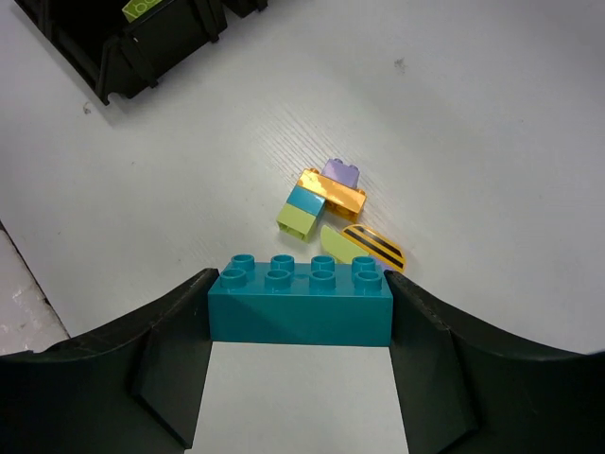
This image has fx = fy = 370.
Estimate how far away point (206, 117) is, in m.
0.405
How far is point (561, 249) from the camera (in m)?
0.339
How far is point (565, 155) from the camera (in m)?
0.366
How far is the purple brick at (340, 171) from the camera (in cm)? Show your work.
Physical size ≈ 3.2 cm
Edges: (326, 164), (357, 179)
Size in pixels = √((357 − 326)² + (179 − 164)²) = 34 px
Depth = focal length × physical size ÷ size in pixels = 370 × 3.2 ÷ 34 = 34.8 cm
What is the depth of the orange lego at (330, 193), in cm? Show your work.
Physical size ≈ 6.3 cm
Edges: (299, 179), (362, 208)
Size in pixels = √((362 − 299)² + (208 − 179)²) = 69 px
Depth = focal length × physical size ÷ size in pixels = 370 × 6.3 ÷ 69 = 33.8 cm
